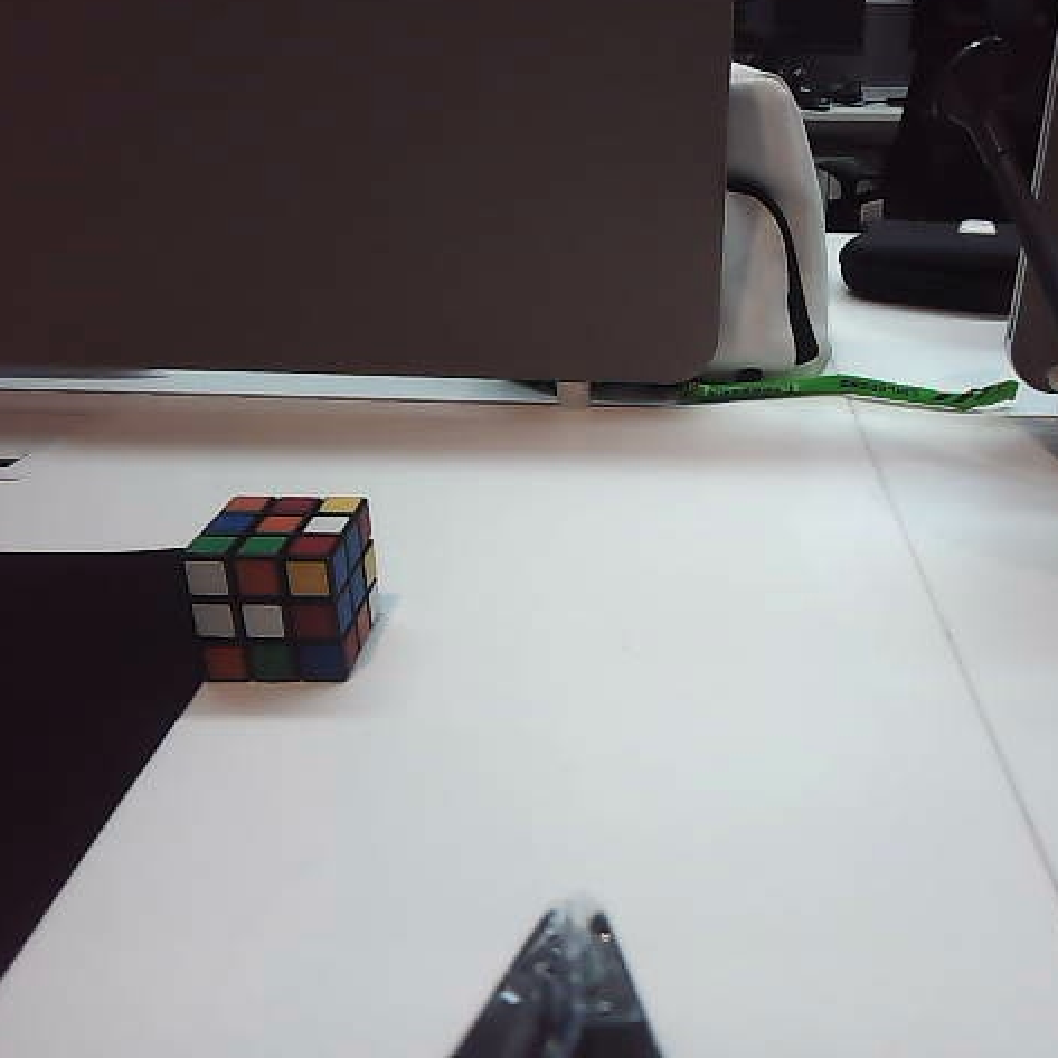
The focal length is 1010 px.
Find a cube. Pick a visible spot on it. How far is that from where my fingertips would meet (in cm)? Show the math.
Where the fingertips would meet: at (575, 914), depth: about 9.6 cm
Cube: at (282, 578), depth: about 39.3 cm
Forward = object depth - fingertip depth = 39.3 - 9.6 = 29.7 cm
Right of the fingertips: about -14.1 cm
Down from the fingertips: about -1.4 cm
Distance = sqrt(forward^2 + right^2 + down^2) = sqrt(29.7^2 + (-14.1)^2 + (-1.4)^2) = 32.9 cm
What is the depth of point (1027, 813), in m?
0.35
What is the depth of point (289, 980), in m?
0.28
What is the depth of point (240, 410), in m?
0.70
